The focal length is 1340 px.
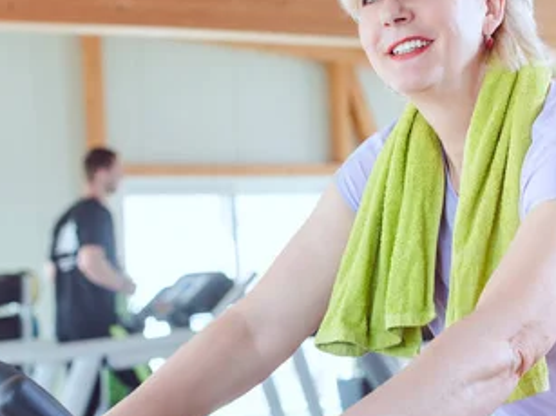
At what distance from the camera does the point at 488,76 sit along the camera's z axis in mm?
1430

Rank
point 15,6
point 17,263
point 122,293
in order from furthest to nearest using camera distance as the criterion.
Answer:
point 17,263 → point 122,293 → point 15,6

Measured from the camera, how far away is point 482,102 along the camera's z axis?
4.63 feet

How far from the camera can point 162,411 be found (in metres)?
1.42

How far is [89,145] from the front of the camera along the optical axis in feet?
32.1

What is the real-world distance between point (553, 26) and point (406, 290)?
17.8 ft

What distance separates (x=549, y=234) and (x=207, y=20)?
14.8ft

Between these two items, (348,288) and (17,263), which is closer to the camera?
(348,288)

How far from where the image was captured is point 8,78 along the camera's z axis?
953 centimetres

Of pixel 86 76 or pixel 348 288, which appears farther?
pixel 86 76

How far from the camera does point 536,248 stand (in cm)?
116

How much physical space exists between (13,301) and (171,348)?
5.20 ft

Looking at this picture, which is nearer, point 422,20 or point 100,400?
point 422,20

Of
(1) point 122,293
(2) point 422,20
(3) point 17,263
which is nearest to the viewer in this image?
(2) point 422,20

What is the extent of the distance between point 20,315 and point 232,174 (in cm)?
398

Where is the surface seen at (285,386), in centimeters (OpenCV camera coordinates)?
(6, 145, 1090)

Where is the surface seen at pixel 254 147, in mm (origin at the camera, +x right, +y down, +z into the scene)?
(-185, -480, 10661)

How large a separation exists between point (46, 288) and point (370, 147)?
27.4 feet

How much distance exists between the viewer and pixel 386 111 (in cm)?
1152

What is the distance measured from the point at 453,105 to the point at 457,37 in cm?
9

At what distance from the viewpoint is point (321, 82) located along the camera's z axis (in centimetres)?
1111

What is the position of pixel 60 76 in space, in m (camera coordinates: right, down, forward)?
(-1.56, -0.94, 9.74)

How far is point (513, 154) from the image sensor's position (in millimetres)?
1325
